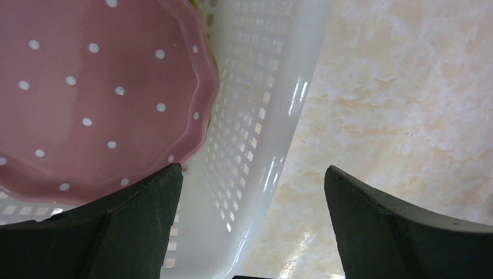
(1) Please report the left/right offset of the pink dotted plate at (110, 78) from the gripper.
A: right 10.4 cm
B: left 10.4 cm
Solution: B: left 10.4 cm
(2) what sideways move puts the gripper in line with the basket at (265, 33)?
Solution: Right 0.9 cm
(3) What forward distance along the gripper's pointing direction separates the fingertips from the basket at (265, 33)?
A: 7.1 cm
B: 12.9 cm
C: 23.6 cm
Solution: A: 7.1 cm
(4) Tell me how far into the scene the pink dotted plate at (110, 78) sits, measured from the camera.
A: 10.5 cm
B: 18.4 cm
Solution: B: 18.4 cm
